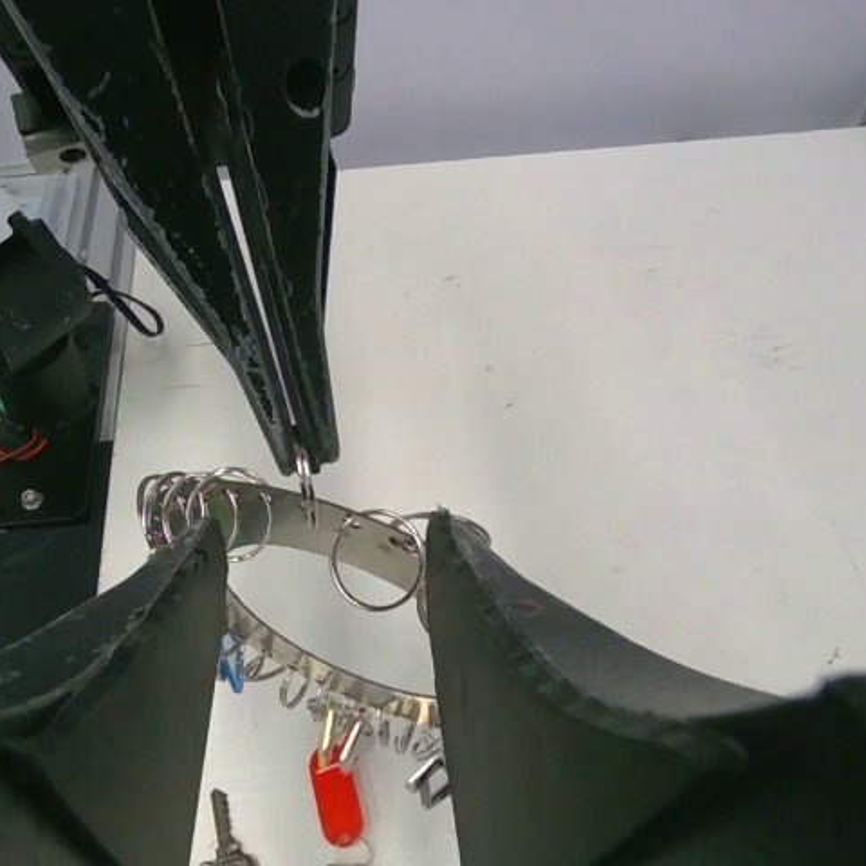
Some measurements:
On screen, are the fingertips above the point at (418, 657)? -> Yes.
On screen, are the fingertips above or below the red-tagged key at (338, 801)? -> Above.
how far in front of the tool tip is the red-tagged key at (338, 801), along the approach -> 2.6cm.
